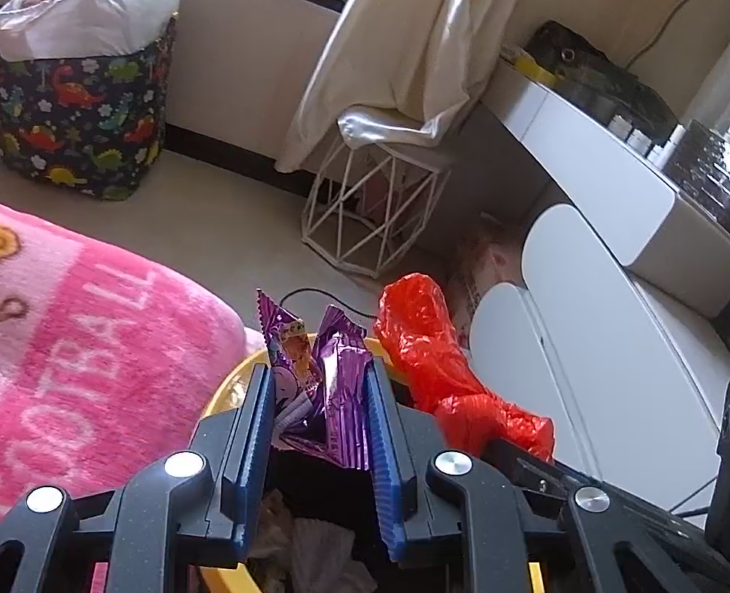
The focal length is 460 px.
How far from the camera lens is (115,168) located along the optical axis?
104.9 cm

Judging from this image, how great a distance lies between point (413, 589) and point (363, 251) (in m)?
1.114

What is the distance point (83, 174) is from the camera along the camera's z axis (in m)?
1.006

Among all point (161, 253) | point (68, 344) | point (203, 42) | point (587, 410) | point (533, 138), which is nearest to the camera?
point (68, 344)

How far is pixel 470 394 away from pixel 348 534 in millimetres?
251

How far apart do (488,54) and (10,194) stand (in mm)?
1364

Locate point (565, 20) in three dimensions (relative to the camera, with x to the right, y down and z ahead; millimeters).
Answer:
(672, -861, 1176)

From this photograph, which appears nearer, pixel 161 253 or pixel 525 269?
pixel 525 269

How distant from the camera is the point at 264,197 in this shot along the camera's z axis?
1.454 metres

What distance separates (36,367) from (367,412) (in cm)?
25.6

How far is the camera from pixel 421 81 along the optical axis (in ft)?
3.760

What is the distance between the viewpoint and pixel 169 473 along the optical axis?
0.236 ft

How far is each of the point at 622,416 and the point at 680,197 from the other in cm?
30.8

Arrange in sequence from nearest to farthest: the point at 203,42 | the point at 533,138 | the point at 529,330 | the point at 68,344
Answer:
the point at 68,344 → the point at 529,330 → the point at 533,138 → the point at 203,42

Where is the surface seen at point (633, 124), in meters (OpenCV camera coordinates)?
(0.722, -0.433, 1.000)

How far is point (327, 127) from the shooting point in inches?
48.01

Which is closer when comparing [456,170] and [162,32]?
[162,32]

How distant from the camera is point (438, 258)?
5.177ft

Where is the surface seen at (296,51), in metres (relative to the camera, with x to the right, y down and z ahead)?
(-0.192, -0.738, 1.231)

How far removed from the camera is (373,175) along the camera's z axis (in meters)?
1.259

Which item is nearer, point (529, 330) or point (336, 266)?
point (529, 330)

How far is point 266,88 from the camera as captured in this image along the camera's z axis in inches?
51.27

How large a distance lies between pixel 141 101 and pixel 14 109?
349 mm
